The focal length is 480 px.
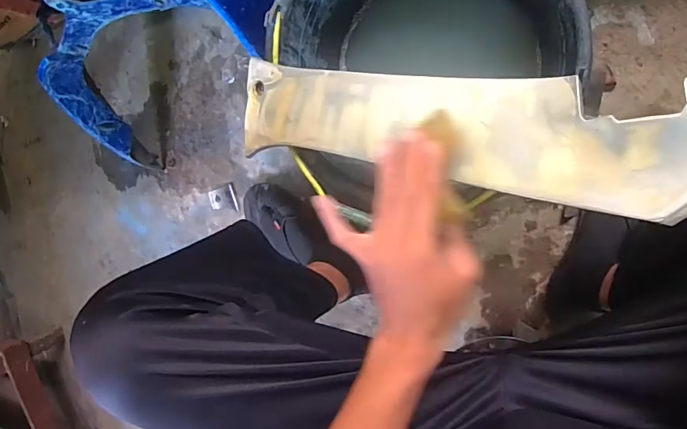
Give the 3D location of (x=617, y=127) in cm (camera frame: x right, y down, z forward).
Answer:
(17.9, -5.5, 27.0)

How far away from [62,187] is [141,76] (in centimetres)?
34.5

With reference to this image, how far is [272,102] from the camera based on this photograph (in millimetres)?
472

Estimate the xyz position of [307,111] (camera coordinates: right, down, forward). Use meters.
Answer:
(-0.035, -0.097, 0.442)

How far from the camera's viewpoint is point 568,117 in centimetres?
29.3

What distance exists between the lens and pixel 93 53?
888mm

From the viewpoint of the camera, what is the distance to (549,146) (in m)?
0.313

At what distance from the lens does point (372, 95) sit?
0.398 meters

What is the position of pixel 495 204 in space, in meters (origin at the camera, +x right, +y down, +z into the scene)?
(0.225, -0.013, 0.678)

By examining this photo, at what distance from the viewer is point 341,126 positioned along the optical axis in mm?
420

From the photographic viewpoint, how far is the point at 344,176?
47.5 cm

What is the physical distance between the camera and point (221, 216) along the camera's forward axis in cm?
83.1

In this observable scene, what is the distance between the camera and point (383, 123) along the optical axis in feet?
1.285
